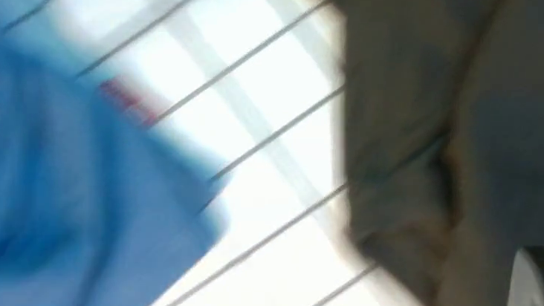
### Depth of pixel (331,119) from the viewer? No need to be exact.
0.33 metres

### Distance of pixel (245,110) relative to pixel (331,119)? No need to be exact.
0.04 metres

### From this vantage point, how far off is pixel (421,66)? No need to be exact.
0.31 metres

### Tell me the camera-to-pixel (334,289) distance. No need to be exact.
0.33 metres

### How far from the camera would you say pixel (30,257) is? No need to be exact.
0.30 metres

